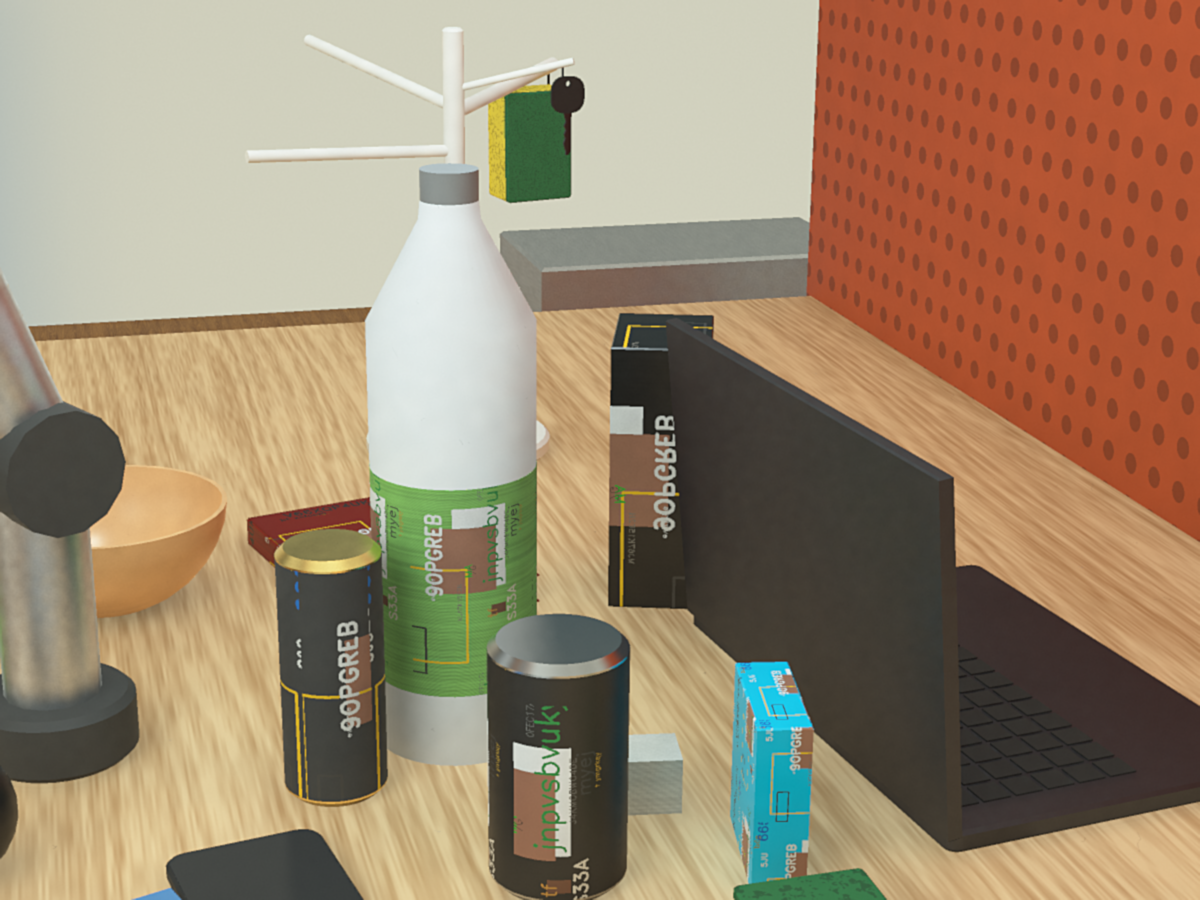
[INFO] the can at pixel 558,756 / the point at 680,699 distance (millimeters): 248
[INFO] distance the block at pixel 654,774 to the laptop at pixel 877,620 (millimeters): 136
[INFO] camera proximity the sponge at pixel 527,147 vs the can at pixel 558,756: can
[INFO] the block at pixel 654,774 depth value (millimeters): 985
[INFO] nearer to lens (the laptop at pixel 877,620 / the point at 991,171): laptop at pixel 877,620
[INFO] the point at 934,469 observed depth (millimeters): 897
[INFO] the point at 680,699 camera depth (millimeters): 1121
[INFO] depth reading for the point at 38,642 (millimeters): 1008
